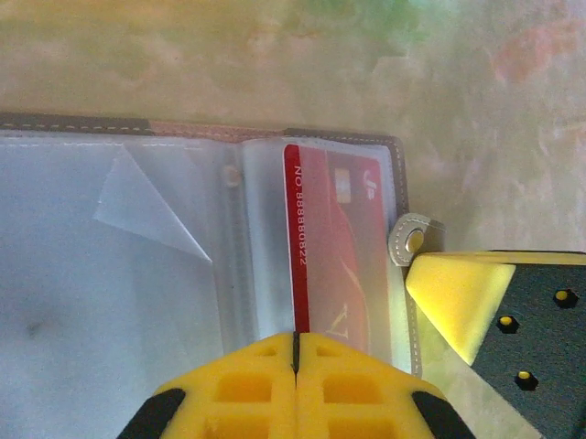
Input: Which one is closer to the lens, the spot at pixel (568, 225) or the spot at pixel (509, 248), in this image?
1. the spot at pixel (509, 248)
2. the spot at pixel (568, 225)
Output: 1
Input: between the spot at pixel (159, 263) and the spot at pixel (352, 370) which is further from camera
1. the spot at pixel (352, 370)
2. the spot at pixel (159, 263)
Output: 2
Input: Answer this for the image: the spot at pixel (432, 135) closer to the camera than the spot at pixel (319, 316)?
1. Yes
2. No
Output: 2
Input: What distance separates the spot at pixel (410, 188) from the camera?
1. 160 millimeters
2. 287 millimeters
Output: 1
